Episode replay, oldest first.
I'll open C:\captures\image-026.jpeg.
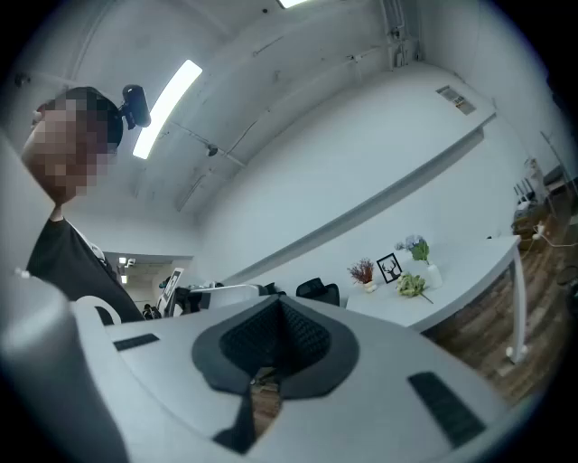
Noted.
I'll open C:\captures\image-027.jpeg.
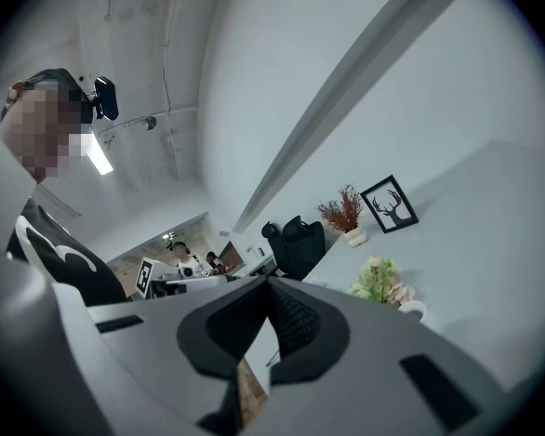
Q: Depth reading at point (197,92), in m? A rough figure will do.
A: 1.3m
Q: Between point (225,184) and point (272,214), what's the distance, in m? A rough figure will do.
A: 0.8m
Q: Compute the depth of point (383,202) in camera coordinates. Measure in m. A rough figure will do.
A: 0.4m
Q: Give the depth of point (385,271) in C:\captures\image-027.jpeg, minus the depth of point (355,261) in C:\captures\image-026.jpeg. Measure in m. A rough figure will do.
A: -1.1m
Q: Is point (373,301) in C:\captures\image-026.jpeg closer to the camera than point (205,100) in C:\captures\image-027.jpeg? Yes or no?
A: Yes
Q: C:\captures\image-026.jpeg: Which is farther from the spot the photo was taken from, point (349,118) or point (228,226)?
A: Point (228,226)
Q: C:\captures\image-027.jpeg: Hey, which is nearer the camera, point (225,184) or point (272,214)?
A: Point (272,214)
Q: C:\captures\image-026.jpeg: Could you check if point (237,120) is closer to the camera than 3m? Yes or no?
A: Yes
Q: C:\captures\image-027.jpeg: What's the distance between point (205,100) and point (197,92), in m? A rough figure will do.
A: 0.3m
